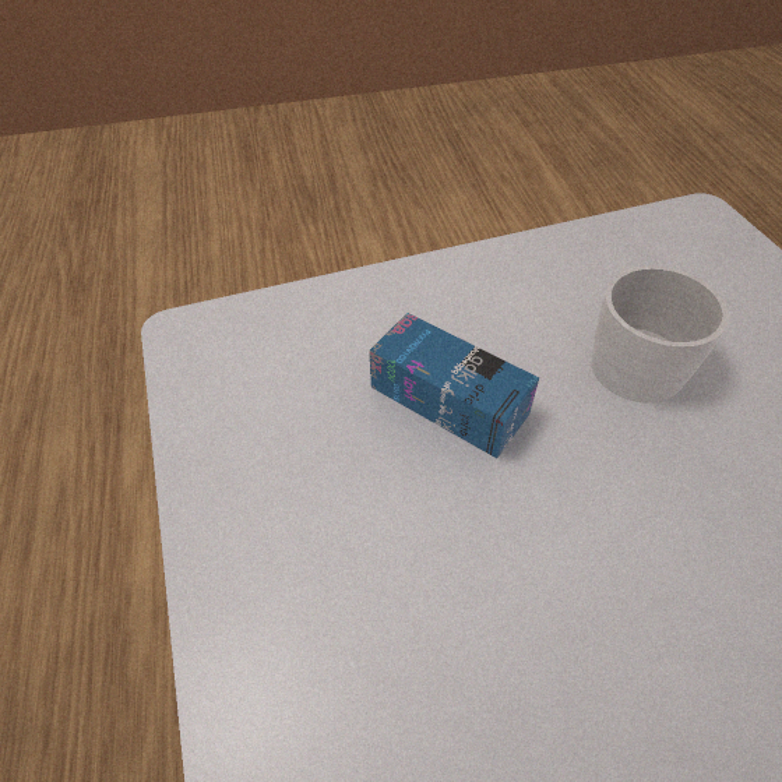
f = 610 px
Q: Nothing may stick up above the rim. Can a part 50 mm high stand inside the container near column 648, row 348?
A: No
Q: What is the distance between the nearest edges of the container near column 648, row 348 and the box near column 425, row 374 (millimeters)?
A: ~38 mm
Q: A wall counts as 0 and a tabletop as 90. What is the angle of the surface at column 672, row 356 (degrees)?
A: ~2°
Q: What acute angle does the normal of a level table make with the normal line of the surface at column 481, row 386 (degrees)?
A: ~0°
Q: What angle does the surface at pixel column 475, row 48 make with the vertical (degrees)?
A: ~0°
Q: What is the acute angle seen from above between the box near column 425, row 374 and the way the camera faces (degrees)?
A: ~53°
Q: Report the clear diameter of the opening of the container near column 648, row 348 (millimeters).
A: ~45 mm
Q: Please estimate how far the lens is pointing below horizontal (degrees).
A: ~51°
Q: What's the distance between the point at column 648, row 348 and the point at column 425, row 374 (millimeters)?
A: ~92 mm
